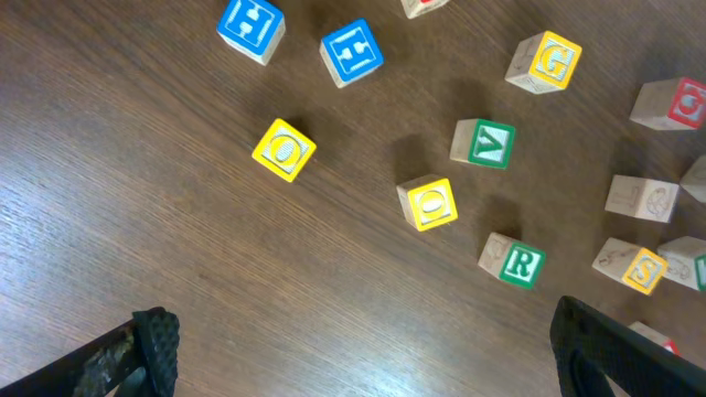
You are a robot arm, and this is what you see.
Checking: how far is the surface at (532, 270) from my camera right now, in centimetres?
26.7 centimetres.
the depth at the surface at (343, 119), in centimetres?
25.9 centimetres.
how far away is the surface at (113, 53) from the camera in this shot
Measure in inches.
9.2 inches.
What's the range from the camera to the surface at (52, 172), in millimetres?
240 millimetres.
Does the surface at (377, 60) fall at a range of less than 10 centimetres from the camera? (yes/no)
No.
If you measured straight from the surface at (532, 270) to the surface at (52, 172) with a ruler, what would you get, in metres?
0.346 metres.
